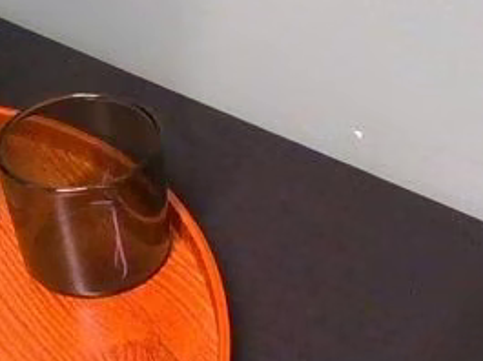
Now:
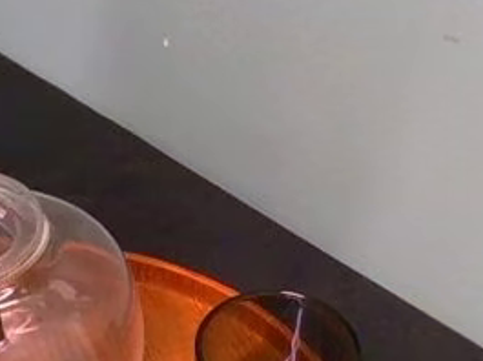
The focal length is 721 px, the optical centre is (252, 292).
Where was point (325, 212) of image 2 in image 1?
[154, 44]
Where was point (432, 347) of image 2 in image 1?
[265, 155]
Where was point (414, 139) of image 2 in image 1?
out of view
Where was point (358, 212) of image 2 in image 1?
[183, 37]
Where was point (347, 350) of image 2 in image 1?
[151, 143]
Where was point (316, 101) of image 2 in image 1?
out of view
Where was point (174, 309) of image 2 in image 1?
hidden
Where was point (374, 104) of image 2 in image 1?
out of view
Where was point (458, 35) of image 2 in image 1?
out of view
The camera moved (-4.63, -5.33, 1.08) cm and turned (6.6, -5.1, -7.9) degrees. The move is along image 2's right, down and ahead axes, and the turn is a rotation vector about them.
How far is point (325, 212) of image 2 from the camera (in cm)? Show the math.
In image 1: (154, 44)
Lens distortion: small
Without the rotation = (154, 44) rotated by (-6.6, 5.1, 7.9) degrees = (249, 128)
Disparity in y = 128 − 212 = -84 px
Pixels from centre = 128 − 292 = -164 px
Depth = (focal length × move down − pixels from centre × move ahead) / disparity = (721 × (-5.33) − (-164) × 1.08) / (-84) = (-3842.93 − (-177.12)) / (-84) = -3665.81 / (-84) = 43.6 cm
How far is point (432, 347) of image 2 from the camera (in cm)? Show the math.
In image 1: (265, 155)
Lens distortion: small
Without the rotation = (265, 155) rotated by (-6.6, 5.1, 7.9) degrees = (342, 246)
Disparity in y = 246 − 347 = -101 px
Pixels from centre = 246 − 292 = -46 px
Depth = (focal length × move down − pixels from centre × move ahead) / disparity = (721 × (-5.33) − (-46) × 1.08) / (-101) = (-3842.93 − (-49.68)) / (-101) = -3793.25 / (-101) = 37.6 cm
